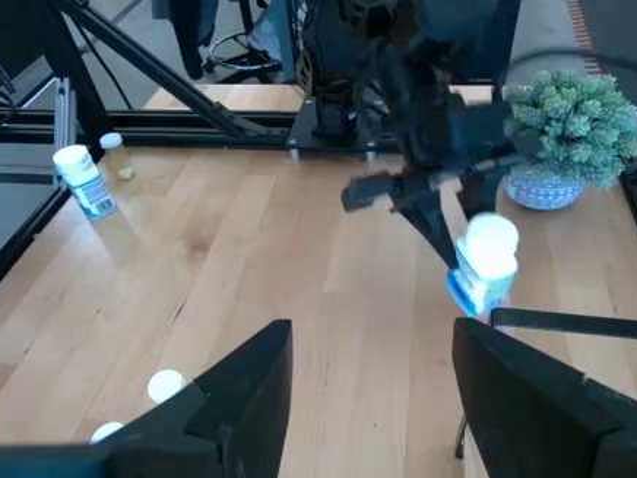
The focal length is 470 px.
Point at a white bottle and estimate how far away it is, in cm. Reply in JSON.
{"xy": [78, 168], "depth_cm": 54.7}
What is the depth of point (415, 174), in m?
0.396
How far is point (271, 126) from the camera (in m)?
0.687
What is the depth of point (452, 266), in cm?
41.6
